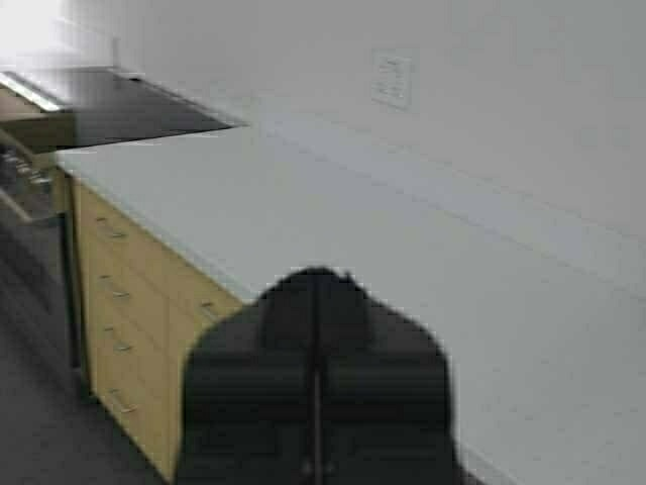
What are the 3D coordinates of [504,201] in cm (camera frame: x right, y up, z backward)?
(35.0, 11.9, -129.6)

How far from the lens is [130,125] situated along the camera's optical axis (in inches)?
69.35

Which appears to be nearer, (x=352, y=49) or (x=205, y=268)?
(x=205, y=268)

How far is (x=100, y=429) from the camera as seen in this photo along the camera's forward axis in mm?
1802

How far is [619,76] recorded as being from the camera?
3.496 feet

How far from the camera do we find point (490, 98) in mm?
1257

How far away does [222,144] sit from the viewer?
1.662 m

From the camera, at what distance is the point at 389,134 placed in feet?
4.836

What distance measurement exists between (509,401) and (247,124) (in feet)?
3.976

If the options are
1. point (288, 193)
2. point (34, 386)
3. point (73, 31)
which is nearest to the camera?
point (288, 193)

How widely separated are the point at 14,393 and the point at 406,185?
126.3cm

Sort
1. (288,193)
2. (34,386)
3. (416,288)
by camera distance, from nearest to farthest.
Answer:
(416,288), (288,193), (34,386)

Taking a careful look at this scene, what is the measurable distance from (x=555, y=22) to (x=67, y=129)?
1.187m

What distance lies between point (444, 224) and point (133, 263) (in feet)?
2.120

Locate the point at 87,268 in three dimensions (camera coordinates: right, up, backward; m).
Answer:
(-0.570, -0.012, -1.620)

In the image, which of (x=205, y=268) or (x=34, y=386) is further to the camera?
(x=34, y=386)

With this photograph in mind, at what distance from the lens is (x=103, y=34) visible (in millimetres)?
2339

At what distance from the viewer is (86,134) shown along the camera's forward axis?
5.503 ft

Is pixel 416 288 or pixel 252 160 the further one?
pixel 252 160

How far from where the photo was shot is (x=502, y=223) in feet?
4.303

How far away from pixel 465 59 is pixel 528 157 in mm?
224

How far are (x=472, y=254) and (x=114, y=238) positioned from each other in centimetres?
76.1

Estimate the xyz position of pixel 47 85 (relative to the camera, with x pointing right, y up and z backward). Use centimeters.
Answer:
(-83.6, 54.1, -203.7)
